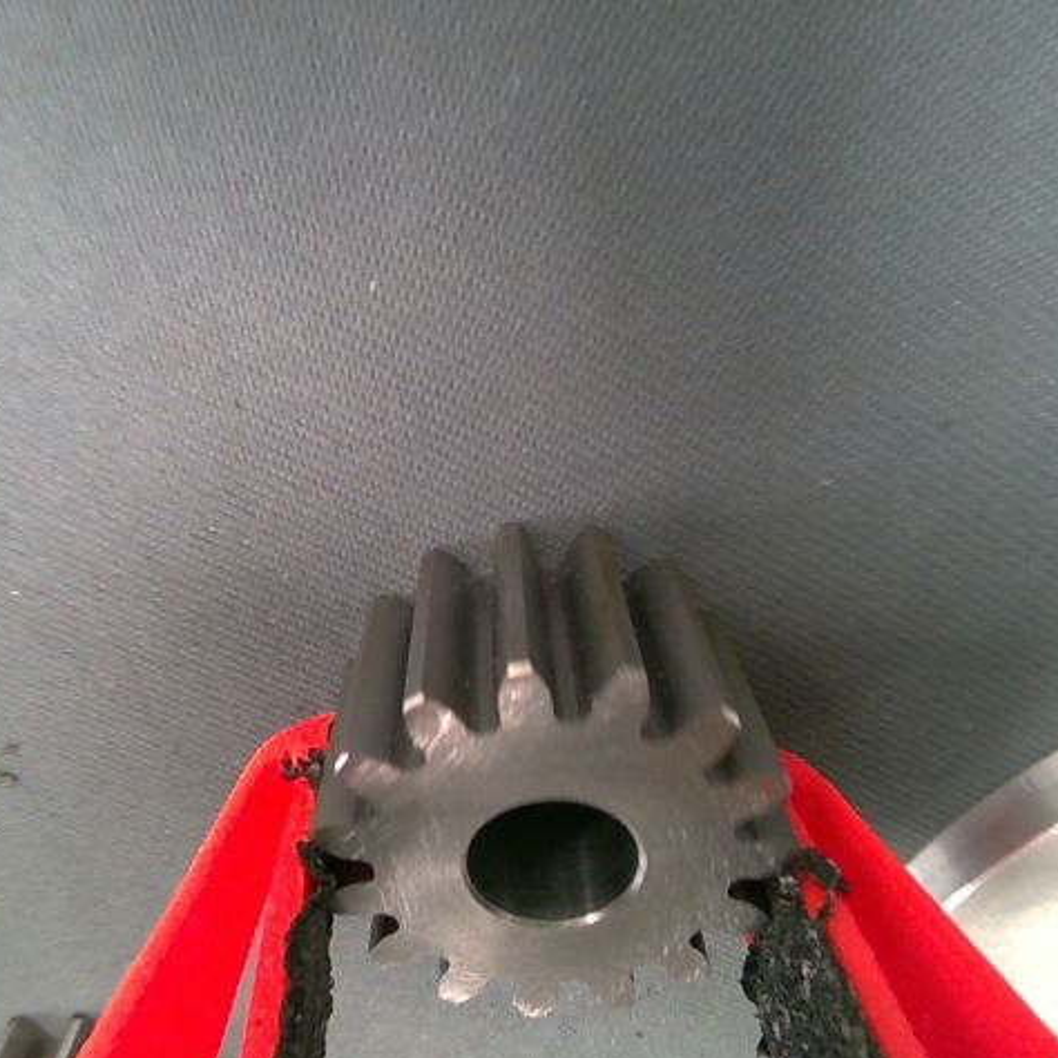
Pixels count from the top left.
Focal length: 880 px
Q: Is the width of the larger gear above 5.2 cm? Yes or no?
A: no
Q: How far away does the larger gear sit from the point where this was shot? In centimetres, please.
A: approx. 6.8 cm
